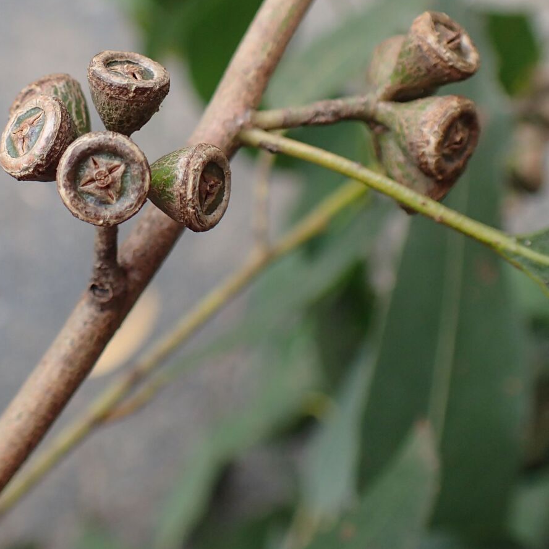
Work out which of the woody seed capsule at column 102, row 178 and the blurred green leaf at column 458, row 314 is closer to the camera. Pretty sure it's the woody seed capsule.
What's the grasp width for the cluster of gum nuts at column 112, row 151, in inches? Best guess: 0.6 inches.
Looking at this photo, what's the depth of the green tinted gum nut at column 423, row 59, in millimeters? Somewhere near 98 millimeters.
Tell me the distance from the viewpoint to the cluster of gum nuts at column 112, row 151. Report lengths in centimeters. About 8.7 centimeters.
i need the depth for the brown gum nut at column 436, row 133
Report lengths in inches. About 3.8 inches.
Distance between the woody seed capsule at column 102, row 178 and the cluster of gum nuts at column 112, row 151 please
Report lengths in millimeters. Best guess: 2 millimeters.
